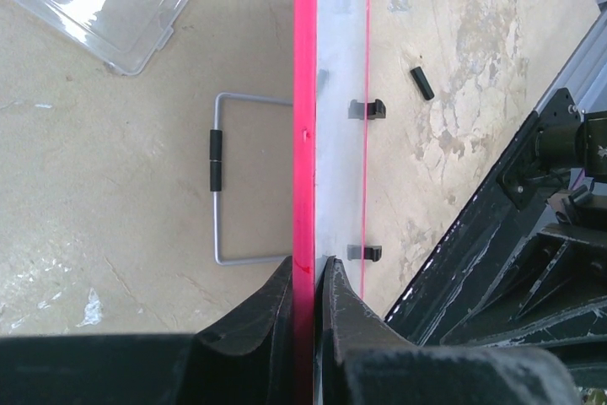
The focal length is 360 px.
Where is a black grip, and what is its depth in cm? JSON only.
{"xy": [419, 76], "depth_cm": 41.5}
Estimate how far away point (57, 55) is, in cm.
26.2
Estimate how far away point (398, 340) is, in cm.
7.6
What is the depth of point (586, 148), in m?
0.442
